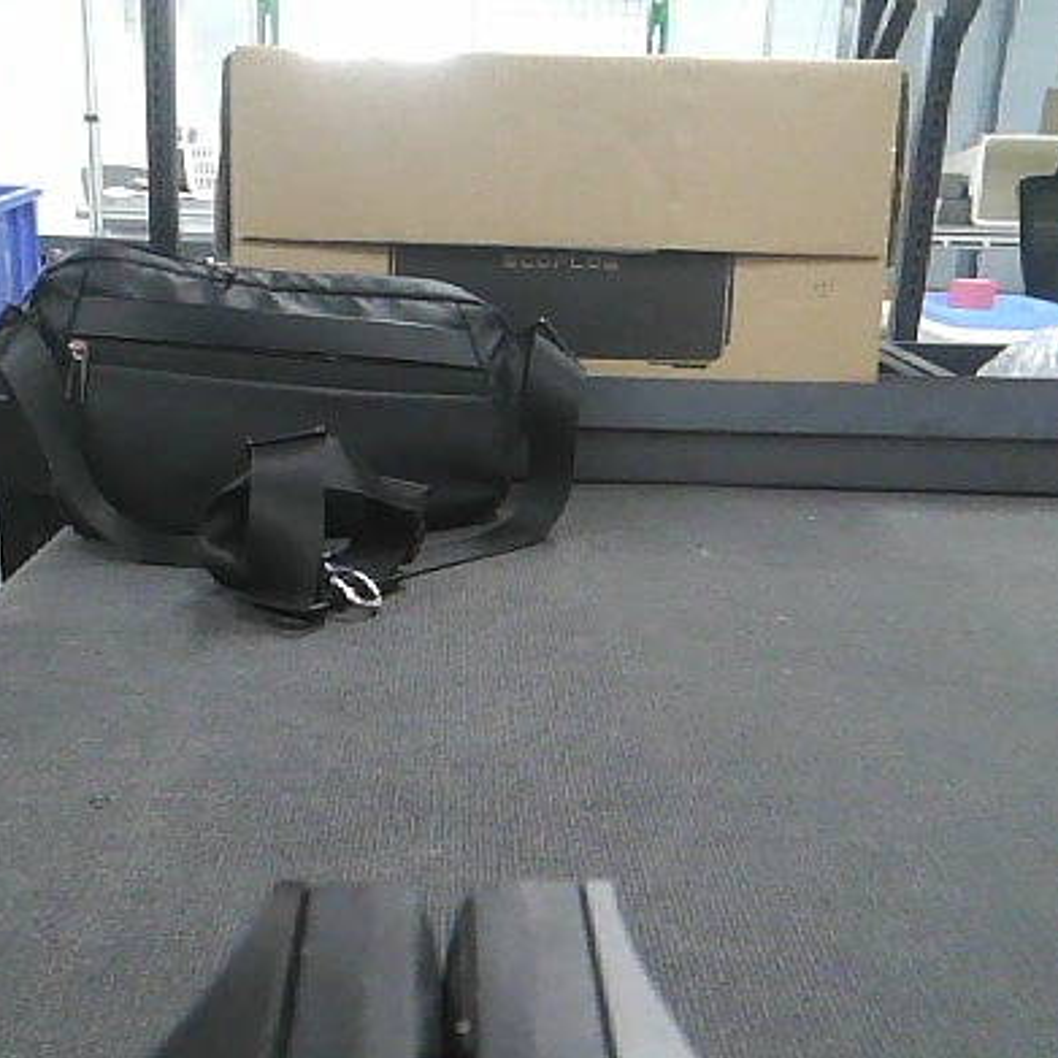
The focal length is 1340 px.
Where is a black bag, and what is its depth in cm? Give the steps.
Location: (228, 418)
Edge pixels: (22, 410), (573, 471)
Apparent span = √((573 - 22)² + (471 - 410)²) = 554 px
Actual span ≈ 32.5 cm
Distance = focal length × actual span / apparent span = 1340 × 32.5 / 554 = 78.6 cm
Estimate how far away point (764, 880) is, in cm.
42.8
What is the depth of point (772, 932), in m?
0.399
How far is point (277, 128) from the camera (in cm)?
90.0
